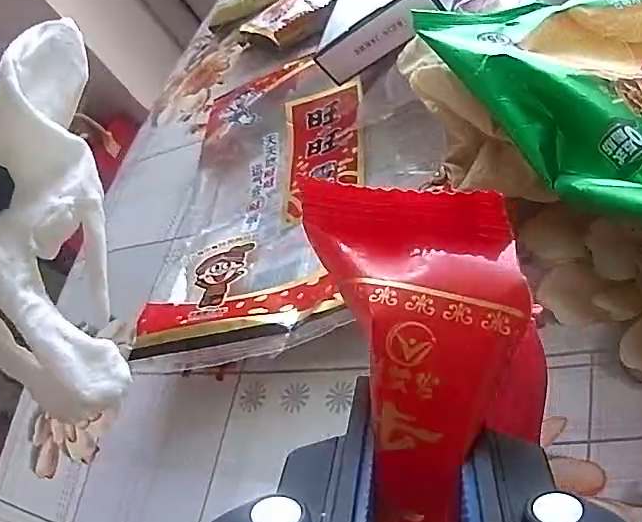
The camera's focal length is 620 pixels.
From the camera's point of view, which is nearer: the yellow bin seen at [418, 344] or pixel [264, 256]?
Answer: This photo doesn't show any yellow bin.
